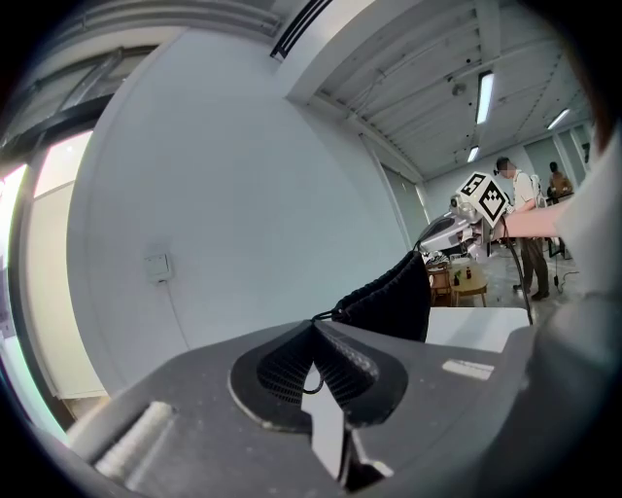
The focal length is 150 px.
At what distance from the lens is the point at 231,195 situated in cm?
53.0

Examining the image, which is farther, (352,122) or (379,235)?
(352,122)

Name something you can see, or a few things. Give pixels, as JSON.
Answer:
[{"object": "hall", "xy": [529, 208]}, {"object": "bag", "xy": [394, 296]}]

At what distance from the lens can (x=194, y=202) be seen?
44.1 cm

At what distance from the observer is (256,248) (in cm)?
54.9

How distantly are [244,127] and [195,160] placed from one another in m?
0.348

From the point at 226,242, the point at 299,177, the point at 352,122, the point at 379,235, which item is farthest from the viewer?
the point at 352,122

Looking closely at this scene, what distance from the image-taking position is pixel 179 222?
40.0 cm

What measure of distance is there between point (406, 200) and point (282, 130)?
9.734 feet

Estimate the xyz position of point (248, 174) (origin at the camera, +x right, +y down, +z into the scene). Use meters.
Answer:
(-0.281, -0.328, 0.588)

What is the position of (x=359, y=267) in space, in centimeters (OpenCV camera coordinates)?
(30.7, 13.0, 89.6)

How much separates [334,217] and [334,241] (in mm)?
156

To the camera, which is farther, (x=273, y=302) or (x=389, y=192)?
(x=389, y=192)

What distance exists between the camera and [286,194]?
0.688 metres

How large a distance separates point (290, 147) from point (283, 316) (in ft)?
2.988

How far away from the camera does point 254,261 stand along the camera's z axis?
0.535 metres

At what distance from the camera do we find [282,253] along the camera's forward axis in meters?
0.611

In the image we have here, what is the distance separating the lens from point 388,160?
2316mm
